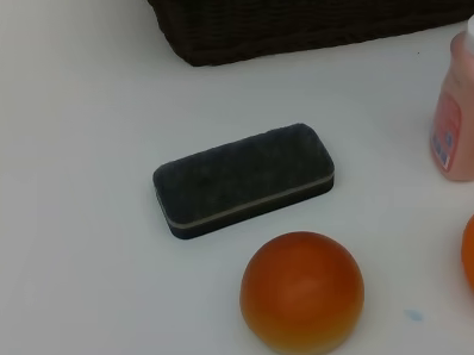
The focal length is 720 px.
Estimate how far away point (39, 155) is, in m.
0.45
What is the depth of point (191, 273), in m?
0.40
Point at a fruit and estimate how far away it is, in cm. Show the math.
Location: (303, 291)
Opposite edges: (241, 294), (363, 294)
Apparent size = 363 − 241 = 122 px
Physical size ≈ 6.0 cm
Depth = focal length × physical size / apparent size = 720 × 6.0 / 122 = 35.4 cm
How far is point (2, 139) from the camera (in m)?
0.46
